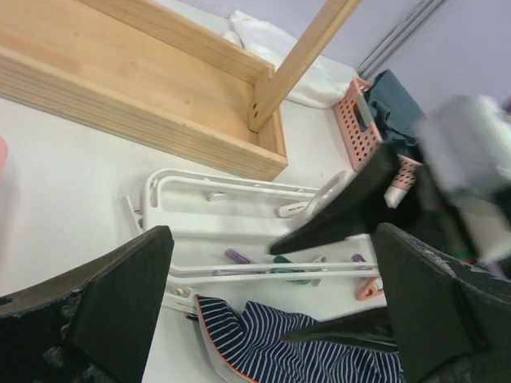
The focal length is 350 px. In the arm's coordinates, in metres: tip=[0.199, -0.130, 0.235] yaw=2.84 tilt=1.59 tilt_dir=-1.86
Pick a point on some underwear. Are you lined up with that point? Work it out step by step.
Underwear: at (286, 350)
Spot straight below the gripper: (124, 361)
Gap right in the image ~ 0.150 m
Gap up in the image ~ 0.026 m
Image right, in the arm's axes = (cos(yaw), sin(yaw)) = (cos(2.84), sin(2.84)) = (-0.955, 0.297)
Image up, in the arm's axes = (-sin(yaw), cos(yaw)) = (-0.297, -0.955)
Move = gap right * image right + gap up * image up = 0.150 * (-0.955, 0.297) + 0.026 * (-0.297, -0.955) = (-0.151, 0.020) m
Target = tip + move = (0.199, -0.130) + (-0.151, 0.020) = (0.048, -0.110) m
Length of the move = sqrt((-0.151)**2 + 0.020**2) = 0.152 m
Lined up (within 0.02 m)? 0.152 >= 0.02, so no
